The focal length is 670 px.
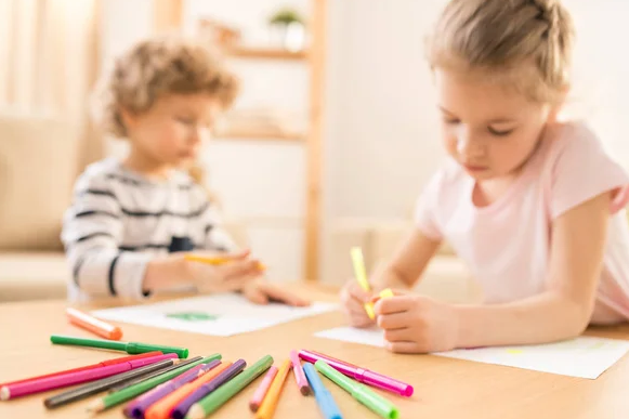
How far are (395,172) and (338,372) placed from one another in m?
3.06

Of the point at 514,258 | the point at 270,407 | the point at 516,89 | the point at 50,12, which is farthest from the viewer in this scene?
the point at 50,12

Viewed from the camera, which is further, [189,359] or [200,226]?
[200,226]

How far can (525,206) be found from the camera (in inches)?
37.3

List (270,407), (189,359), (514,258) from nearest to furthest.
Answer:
(270,407)
(189,359)
(514,258)

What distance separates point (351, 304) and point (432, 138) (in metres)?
2.76

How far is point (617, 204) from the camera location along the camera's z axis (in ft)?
2.84

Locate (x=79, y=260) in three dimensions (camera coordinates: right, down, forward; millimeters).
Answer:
(-402, 87, 1150)

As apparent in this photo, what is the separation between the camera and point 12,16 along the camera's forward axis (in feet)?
9.83

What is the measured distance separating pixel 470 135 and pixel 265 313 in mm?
361

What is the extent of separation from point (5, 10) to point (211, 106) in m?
2.02

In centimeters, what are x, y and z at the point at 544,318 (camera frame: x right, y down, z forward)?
(26, 12, 76)

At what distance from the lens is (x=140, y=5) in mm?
3369

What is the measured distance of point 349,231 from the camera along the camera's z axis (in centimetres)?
249

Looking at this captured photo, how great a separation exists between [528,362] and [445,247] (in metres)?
2.10

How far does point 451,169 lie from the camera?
1.10 metres

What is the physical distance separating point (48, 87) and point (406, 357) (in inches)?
114

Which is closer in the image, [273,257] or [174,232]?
[174,232]

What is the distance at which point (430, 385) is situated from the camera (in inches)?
21.4

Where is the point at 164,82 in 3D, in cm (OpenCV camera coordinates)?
(-31, -26, 138)

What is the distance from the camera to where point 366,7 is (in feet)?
11.8

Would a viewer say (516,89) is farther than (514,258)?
No

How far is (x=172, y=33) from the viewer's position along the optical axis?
1.69 m
